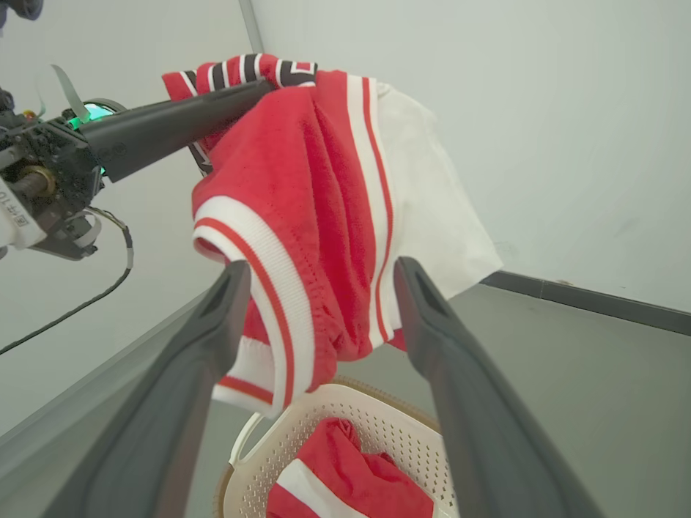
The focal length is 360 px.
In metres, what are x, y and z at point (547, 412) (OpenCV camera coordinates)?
(0.301, 0.231, 0.577)

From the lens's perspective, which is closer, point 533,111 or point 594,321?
point 533,111

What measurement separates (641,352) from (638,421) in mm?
148

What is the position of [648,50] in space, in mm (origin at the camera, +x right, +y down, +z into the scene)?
(372, -257, 470)

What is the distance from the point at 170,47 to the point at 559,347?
2.875 feet

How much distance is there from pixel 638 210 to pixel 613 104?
0.526 ft

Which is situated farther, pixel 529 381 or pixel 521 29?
pixel 529 381

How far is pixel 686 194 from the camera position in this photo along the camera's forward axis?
525mm

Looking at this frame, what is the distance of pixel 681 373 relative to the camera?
23.90 inches

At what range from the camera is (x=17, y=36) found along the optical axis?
0.465m

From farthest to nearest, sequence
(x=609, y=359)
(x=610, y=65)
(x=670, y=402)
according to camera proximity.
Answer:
(x=609, y=359) > (x=670, y=402) > (x=610, y=65)

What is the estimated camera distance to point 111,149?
0.123 m

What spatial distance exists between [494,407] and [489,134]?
0.651 m

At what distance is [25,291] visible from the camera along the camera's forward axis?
53.1 centimetres

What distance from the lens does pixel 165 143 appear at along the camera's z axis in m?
0.133

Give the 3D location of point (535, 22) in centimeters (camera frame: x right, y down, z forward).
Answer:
(26.2, -32.8, 52.3)

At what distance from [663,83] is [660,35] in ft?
0.185

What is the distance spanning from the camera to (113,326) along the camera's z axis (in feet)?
2.141

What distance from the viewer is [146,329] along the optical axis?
0.705 m

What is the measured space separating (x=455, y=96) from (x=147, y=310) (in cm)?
70.3

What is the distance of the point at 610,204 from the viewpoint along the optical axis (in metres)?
0.587

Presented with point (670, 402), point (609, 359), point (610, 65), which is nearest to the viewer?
point (610, 65)

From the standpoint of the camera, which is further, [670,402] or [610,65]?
[670,402]
